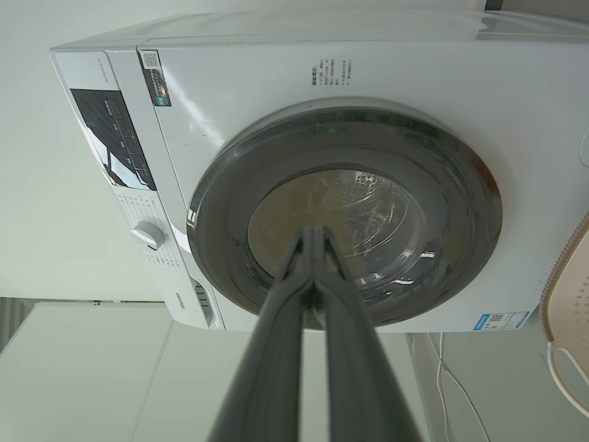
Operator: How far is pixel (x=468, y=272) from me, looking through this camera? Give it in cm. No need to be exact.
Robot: 52cm
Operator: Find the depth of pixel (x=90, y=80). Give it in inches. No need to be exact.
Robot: 16in
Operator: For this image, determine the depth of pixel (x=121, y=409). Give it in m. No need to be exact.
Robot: 1.20m
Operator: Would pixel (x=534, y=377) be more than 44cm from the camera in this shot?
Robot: yep
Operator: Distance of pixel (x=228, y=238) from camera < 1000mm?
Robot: yep
